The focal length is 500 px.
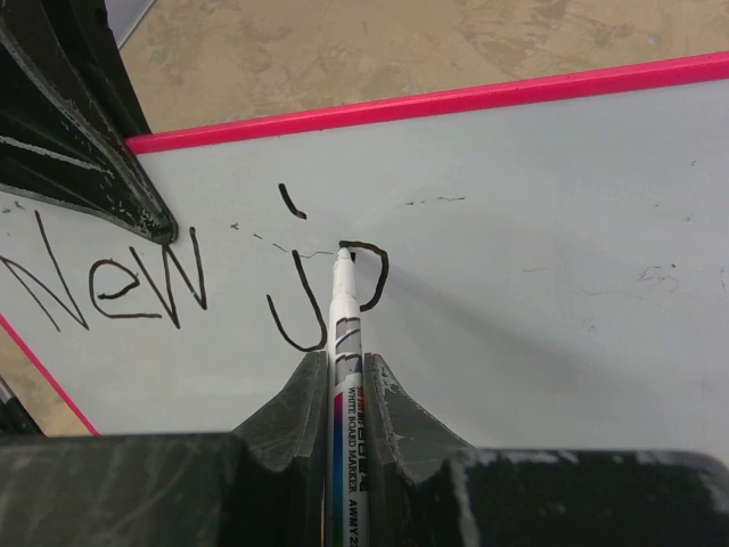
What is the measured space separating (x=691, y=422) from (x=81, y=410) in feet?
1.086

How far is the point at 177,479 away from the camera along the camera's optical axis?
1.25 inches

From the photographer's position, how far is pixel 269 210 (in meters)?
0.181

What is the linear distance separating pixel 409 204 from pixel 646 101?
7.2 centimetres

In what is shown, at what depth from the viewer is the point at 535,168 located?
0.483ft

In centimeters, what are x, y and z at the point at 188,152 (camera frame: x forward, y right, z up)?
(17.4, -6.3, 4.3)

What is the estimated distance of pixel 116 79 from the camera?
17.8 cm

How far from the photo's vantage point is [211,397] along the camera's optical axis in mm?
260

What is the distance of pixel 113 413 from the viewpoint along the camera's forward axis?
0.301 m

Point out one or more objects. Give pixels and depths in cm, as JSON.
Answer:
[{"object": "white whiteboard marker", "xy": [343, 331], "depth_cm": 14.4}]

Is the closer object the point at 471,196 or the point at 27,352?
the point at 471,196

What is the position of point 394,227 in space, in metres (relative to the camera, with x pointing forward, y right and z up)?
(0.172, 0.010, 0.016)

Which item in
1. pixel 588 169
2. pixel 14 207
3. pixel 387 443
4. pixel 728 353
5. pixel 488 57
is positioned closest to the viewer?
pixel 387 443

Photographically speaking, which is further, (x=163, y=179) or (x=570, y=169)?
(x=163, y=179)

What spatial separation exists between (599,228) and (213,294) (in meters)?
0.154

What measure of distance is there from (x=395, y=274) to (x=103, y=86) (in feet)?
0.410

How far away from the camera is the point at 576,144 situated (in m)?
0.140

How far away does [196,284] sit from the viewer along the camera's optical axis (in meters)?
0.214
